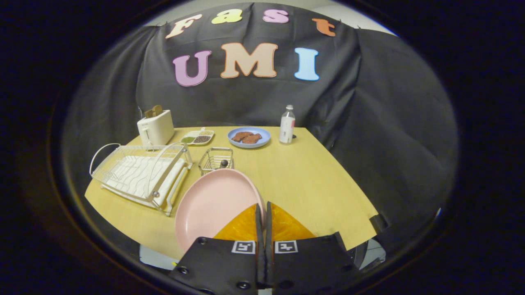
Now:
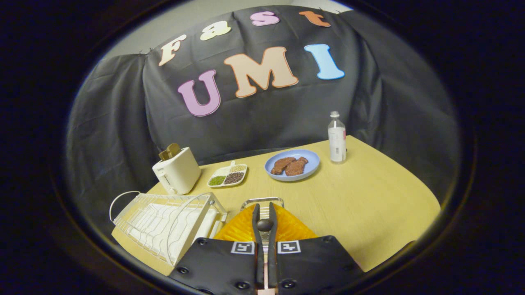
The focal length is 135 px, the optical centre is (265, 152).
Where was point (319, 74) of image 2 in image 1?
[296, 74]
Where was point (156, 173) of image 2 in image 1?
[140, 127]
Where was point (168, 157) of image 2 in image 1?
[152, 116]
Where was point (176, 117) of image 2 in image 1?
[164, 83]
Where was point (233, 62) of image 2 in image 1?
[229, 48]
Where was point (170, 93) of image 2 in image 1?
[165, 62]
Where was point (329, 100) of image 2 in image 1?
[296, 96]
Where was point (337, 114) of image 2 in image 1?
[291, 108]
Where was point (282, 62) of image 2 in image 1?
[269, 57]
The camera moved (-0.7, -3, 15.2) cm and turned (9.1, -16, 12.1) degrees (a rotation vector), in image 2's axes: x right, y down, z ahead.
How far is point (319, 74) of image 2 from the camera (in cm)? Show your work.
In image 1: (296, 74)
Lens distortion: too large to triangulate
Depth ≈ 55.6 cm
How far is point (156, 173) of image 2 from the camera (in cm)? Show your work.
In image 1: (140, 127)
Lens distortion: too large to triangulate
Depth ≈ 39.8 cm
